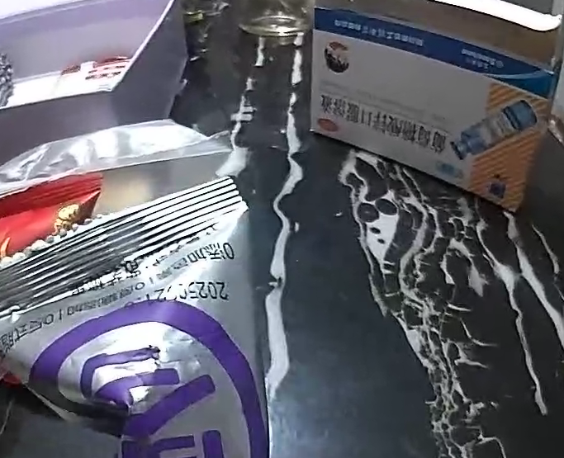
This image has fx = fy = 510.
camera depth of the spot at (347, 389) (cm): 14.6
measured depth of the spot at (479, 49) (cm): 19.8
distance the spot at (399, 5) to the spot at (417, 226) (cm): 9.9
